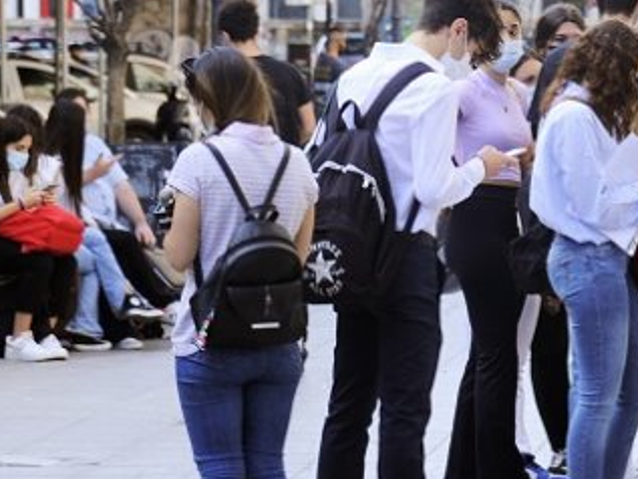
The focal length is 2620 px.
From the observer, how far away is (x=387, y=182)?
302 inches

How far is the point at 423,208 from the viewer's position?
7.68m

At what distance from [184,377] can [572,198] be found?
168cm

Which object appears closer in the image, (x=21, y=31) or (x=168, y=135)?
(x=168, y=135)

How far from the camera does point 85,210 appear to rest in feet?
49.6

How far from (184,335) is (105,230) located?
8.51m

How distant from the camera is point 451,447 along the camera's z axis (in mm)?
9615

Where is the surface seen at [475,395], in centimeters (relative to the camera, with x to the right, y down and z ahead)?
(56, 56, 937)

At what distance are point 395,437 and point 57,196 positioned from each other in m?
7.20

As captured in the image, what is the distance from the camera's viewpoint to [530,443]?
36.4 feet

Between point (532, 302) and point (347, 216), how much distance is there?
243 centimetres

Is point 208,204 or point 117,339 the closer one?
point 208,204

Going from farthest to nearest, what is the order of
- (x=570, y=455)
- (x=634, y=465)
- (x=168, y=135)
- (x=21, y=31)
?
1. (x=21, y=31)
2. (x=168, y=135)
3. (x=634, y=465)
4. (x=570, y=455)

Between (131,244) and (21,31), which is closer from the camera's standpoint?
(131,244)

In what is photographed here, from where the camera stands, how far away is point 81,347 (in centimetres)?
1509

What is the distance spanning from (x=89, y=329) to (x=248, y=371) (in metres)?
8.31

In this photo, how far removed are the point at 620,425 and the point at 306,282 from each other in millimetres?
1336

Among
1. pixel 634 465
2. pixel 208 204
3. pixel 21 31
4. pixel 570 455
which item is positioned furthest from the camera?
pixel 21 31

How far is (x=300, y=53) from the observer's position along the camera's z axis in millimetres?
43518

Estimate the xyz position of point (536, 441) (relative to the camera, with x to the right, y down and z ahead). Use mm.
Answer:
(929, 865, 11196)

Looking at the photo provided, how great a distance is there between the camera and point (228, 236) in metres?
7.00

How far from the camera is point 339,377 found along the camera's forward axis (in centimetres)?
784

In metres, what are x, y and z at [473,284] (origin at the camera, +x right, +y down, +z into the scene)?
(0.54, 0.16, 9.18)
